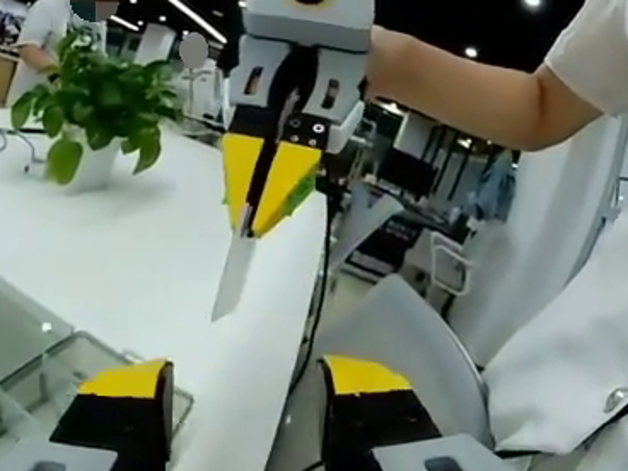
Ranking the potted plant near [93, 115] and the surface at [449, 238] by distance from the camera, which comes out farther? surface at [449, 238]
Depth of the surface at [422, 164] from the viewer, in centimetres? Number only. 318.4
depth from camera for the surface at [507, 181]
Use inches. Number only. 95.6
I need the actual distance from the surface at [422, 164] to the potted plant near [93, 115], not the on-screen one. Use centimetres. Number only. 303.6
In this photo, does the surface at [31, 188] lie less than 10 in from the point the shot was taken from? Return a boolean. false
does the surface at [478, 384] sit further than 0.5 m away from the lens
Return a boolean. false
